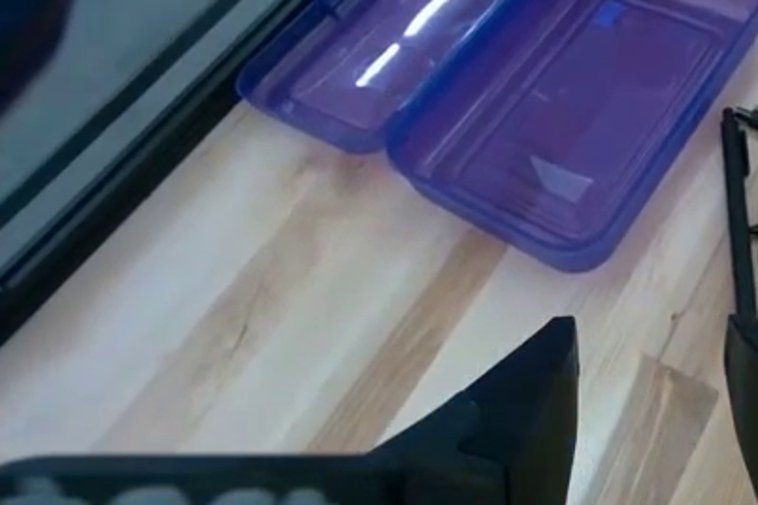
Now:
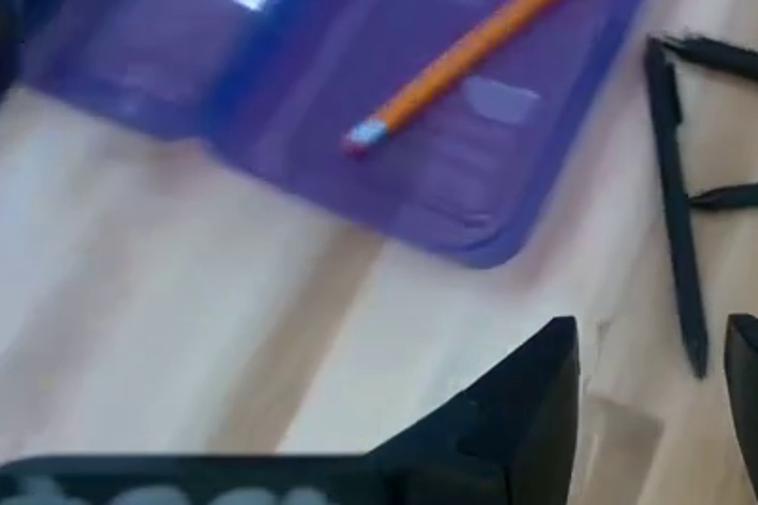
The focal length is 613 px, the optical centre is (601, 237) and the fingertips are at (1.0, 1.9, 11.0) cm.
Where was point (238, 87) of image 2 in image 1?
[413, 119]
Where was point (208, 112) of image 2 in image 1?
[388, 136]
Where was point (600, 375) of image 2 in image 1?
[671, 353]
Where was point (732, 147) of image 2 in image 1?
out of view
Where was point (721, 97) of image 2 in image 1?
out of view
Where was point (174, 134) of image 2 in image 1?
[362, 150]
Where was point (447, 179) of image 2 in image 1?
[557, 204]
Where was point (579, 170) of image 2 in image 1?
[664, 202]
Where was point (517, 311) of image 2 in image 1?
[609, 304]
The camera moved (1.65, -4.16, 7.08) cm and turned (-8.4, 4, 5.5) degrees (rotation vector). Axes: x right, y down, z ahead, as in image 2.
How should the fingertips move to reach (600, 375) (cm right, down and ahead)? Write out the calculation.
In image 1: (671, 353)
Lens distortion: small
With the camera's turn undone = (671, 353) rotated by (8.4, -4, -5.5) degrees = (633, 256)
Disparity in y = 256 − 375 = -119 px
Pixels from centre = 256 − 237 = 19 px
Depth = (focal length × move down − pixels from centre × move ahead) / disparity = (613 × (-4.16) − 19 × 7.08) / (-119) = (-2550.08 − 134.52) / (-119) = -2684.6 / (-119) = 22.6 cm
Right of the camera = (x − centre x) × depth / focal length = (600 − 601) × 22.6 / 613 = 0.0 cm
Down from the camera = (y − centre y) × depth / focal length = (375 − 237) × 22.6 / 613 = 5.1 cm
From the fingertips = (right, down, depth) − fingertips = (0.0, 5.1, 22.6) − (1.0, 1.9, 11.0) = (-1.0, 3.2, 11.6) cm
Between the fingers? no
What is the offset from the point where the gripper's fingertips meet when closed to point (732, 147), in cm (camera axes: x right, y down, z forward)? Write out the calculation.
In image 1: out of view, so can't triangulate
Depth ≈ 25.2 cm
Right of the camera = (x − centre x) × depth / focal length = (732 − 601) × 25.2 / 613 = 5.4 cm
Down from the camera = (y − centre y) × depth / focal length = (147 − 237) × 25.2 / 613 = -3.7 cm
From the fingertips = (right, down, depth) − fingertips = (5.4, -3.7, 25.2) − (1.0, 1.9, 11.0) = (4.4, -5.6, 14.2) cm
Between the fingers? no
